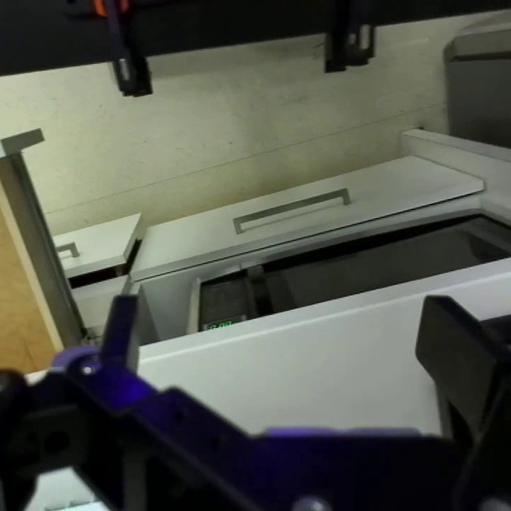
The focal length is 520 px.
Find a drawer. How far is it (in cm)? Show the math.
Location: (407, 183)
Opposite edges: (138, 253), (456, 171)
Apparent span = sqrt((456 - 138)^2 + (253 - 171)^2) = 328 px
Physical span ≈ 69.9 cm
Distance from the camera = focal length * physical span / apparent span = 520 * 69.9 / 328 = 110.8 cm
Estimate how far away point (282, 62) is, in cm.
135.0
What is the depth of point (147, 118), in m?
1.403
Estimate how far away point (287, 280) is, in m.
0.873
